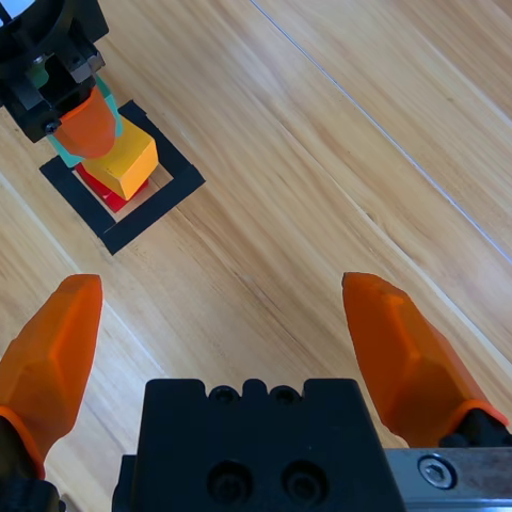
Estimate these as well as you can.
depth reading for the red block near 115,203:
0.356 metres.
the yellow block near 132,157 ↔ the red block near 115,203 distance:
0.083 metres.
